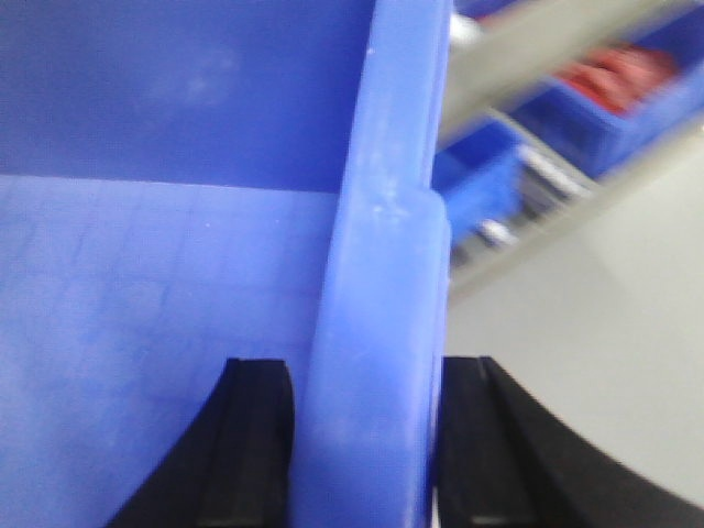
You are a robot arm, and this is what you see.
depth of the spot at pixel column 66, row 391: 27.9 cm
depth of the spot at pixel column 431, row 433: 9.3 cm
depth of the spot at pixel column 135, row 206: 32.7 cm
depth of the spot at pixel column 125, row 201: 32.9 cm
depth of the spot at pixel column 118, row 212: 32.5 cm
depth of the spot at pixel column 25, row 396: 27.8 cm
